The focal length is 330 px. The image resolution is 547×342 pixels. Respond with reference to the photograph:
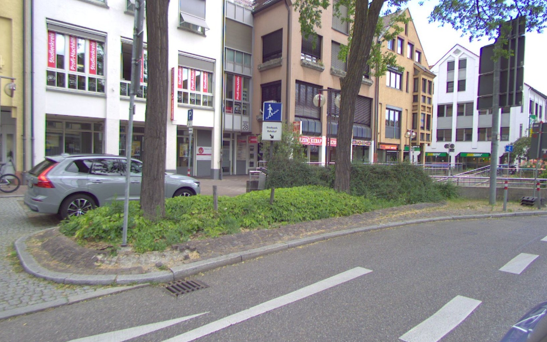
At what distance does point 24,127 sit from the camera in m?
13.3

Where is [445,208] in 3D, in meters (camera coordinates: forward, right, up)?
(10.45, 5.30, -1.10)

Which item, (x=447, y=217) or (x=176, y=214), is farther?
(x=447, y=217)

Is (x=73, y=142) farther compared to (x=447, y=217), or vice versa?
(x=73, y=142)

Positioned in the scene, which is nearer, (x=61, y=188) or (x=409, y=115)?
(x=61, y=188)

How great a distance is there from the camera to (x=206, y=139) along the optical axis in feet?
74.1

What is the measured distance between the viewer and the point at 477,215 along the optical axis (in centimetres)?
962

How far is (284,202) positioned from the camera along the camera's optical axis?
7823 mm

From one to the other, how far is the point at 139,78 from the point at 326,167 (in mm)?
9135

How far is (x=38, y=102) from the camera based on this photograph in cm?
1381

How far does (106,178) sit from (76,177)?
2.23 feet

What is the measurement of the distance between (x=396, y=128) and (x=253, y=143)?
1377cm

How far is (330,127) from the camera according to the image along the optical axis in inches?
512

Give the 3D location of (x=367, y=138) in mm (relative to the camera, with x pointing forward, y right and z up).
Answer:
(28004, 7863, 2645)

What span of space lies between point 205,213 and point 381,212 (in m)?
4.71

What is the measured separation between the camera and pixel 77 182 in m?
7.67

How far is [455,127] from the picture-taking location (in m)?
46.2

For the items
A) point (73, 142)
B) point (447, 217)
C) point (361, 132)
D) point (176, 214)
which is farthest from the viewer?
point (361, 132)

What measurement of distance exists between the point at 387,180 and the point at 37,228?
429 inches

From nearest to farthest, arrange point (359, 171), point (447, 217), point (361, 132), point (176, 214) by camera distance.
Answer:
1. point (176, 214)
2. point (447, 217)
3. point (359, 171)
4. point (361, 132)

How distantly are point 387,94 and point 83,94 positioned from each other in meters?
23.6

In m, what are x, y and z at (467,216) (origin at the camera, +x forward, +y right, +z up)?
(9.40, 5.37, -1.21)

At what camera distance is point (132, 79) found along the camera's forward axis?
489 centimetres
